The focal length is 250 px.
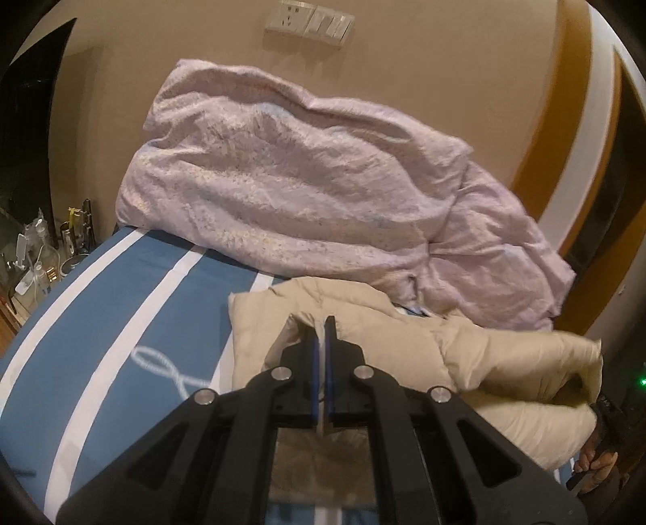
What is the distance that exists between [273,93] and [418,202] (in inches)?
12.60

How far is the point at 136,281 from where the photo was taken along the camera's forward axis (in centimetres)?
29.2

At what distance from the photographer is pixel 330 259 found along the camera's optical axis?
42.1 cm

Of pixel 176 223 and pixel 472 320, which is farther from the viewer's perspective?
pixel 472 320

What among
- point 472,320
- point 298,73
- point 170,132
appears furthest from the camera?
point 472,320

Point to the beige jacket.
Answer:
(504, 363)

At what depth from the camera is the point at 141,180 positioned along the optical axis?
1.124 ft

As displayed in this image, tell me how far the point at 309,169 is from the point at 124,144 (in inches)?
21.12

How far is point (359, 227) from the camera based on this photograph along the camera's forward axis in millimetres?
417

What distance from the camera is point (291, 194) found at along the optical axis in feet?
1.29

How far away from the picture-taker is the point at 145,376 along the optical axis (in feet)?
0.66

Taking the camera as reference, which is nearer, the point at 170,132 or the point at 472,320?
the point at 170,132

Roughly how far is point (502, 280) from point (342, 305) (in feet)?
1.21

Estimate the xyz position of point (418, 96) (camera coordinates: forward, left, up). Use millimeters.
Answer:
(403, -201, 349)

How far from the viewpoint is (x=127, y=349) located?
211 mm

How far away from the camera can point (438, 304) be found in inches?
18.82

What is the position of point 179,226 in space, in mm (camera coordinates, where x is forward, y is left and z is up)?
(371, 243, 64)

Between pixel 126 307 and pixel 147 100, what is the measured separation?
0.50m
